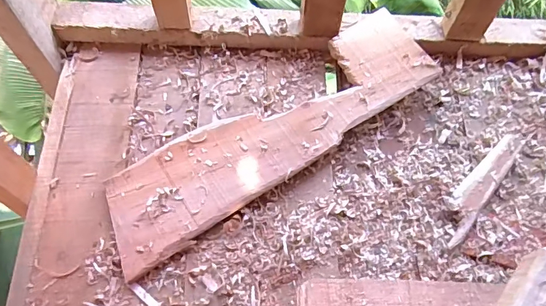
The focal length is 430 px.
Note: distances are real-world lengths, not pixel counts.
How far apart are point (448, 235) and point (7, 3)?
585 mm

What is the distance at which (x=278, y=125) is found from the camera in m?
0.54

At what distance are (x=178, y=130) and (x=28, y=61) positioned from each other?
0.23 m

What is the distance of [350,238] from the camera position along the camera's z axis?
504mm

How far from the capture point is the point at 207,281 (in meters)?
0.48

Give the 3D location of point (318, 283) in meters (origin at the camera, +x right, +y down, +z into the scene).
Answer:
(0.035, 0.100, 0.325)

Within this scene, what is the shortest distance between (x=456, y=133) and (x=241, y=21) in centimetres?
33.1

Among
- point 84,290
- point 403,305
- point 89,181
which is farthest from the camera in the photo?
point 89,181

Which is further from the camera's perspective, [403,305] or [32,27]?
[32,27]

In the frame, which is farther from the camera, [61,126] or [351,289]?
[61,126]

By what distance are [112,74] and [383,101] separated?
0.37 metres

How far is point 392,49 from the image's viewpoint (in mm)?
579

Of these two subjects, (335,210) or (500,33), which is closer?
(335,210)

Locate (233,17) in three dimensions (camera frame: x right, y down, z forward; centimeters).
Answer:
(-5.6, -19.1, 59.9)

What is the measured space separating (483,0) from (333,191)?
0.993 ft

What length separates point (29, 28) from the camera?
538 mm

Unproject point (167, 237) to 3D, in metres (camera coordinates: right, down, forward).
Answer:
(-0.121, 0.097, 0.489)

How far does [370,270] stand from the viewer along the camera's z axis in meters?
0.50

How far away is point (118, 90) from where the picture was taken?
585mm

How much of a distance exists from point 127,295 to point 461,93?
1.661 ft

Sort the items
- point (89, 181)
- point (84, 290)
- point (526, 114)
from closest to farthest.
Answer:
point (84, 290) → point (89, 181) → point (526, 114)

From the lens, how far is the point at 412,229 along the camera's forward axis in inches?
20.35

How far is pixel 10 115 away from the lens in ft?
4.78
